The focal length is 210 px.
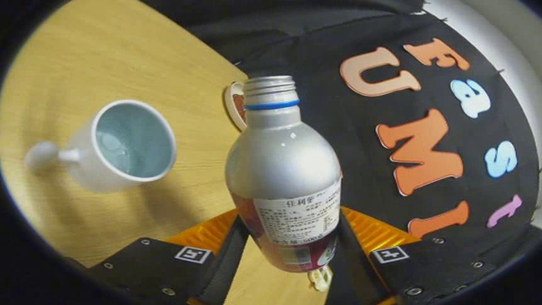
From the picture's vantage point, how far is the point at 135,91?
248 millimetres

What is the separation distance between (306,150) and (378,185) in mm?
743

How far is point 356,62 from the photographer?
29.21 inches

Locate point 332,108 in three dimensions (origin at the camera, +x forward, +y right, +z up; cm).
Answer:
(78.4, 24.4, 20.3)

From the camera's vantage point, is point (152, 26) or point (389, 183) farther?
point (389, 183)

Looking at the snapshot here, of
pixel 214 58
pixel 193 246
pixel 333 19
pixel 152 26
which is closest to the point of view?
pixel 193 246

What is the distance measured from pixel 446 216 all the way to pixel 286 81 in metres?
0.907

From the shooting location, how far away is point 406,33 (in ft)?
2.123

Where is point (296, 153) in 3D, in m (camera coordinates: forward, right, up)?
(0.094, 0.012, -0.001)

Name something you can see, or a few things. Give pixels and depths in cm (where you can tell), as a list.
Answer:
- coaster (235, 104): 51.3 cm
- wooden table (87, 55)
- white handled cup (121, 147)
- silver aluminium bottle (282, 169): 9.2 cm

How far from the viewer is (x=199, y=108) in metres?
0.403

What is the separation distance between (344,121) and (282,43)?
0.450 meters

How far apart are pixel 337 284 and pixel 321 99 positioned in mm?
950

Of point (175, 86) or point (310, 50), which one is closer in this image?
point (175, 86)

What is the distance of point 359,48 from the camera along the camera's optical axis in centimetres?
72.8

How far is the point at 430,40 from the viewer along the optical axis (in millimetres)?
601

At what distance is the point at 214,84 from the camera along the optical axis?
490 mm

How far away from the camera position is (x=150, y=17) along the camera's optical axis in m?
0.286
